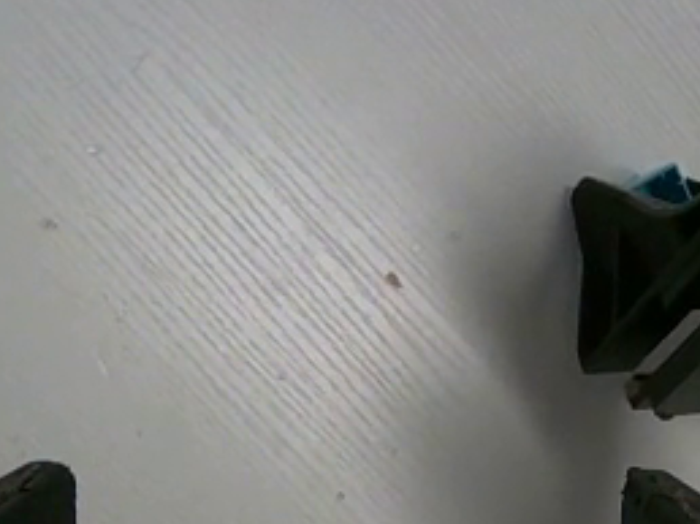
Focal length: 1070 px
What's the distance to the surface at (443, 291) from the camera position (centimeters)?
39.3 cm
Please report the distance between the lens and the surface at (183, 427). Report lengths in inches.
14.2 in
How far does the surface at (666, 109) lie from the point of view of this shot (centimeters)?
42.9 cm
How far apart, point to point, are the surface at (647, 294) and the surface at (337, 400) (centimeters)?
11.3 cm
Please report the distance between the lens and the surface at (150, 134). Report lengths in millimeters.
369 mm
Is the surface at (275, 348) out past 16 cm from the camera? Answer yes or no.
yes
